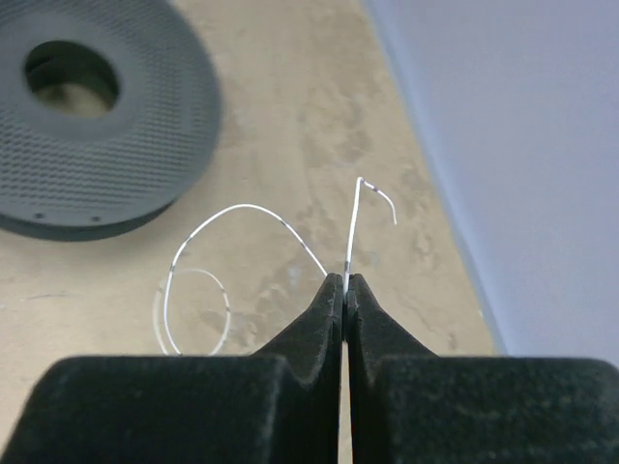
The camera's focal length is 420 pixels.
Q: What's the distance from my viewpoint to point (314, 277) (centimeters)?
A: 43.4
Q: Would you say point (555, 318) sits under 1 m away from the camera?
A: Yes
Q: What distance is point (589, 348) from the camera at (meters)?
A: 0.487
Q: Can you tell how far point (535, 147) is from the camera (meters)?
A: 0.463
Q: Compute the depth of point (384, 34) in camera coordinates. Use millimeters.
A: 557
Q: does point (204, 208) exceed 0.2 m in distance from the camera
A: Yes
